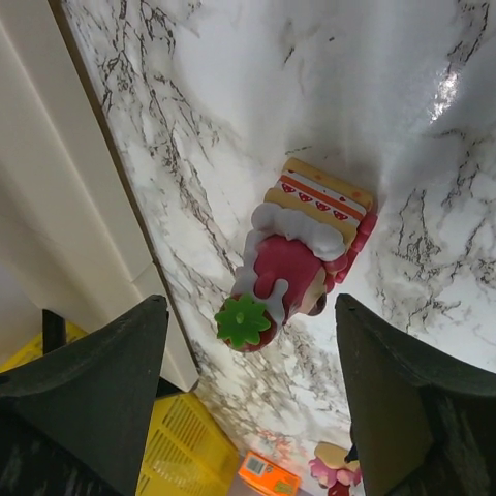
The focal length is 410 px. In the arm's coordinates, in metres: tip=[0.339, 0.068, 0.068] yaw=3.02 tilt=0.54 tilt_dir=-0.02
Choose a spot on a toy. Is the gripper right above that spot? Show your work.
Toy: pixel (313, 222)
Spot straight below the gripper: (250, 303)
Gap right in the image: about 0.010 m
Gap up in the image: about 0.022 m
Image right, in the arm's axes = (cos(yaw), sin(yaw)) = (cos(3.02), sin(3.02)) = (-0.993, 0.121)
Image up, in the arm's axes = (-sin(yaw), cos(yaw)) = (-0.121, -0.993)
Move = gap right * image right + gap up * image up = 0.010 * (-0.993, 0.121) + 0.022 * (-0.121, -0.993) = (-0.013, -0.021) m
Target = tip + move = (0.339, 0.068) + (-0.013, -0.021) = (0.326, 0.047) m
Distance to move = sqrt((-0.013)^2 + (-0.021)^2) = 0.025 m
Lined up (within 0.02 m)? 0.025 >= 0.02, so no
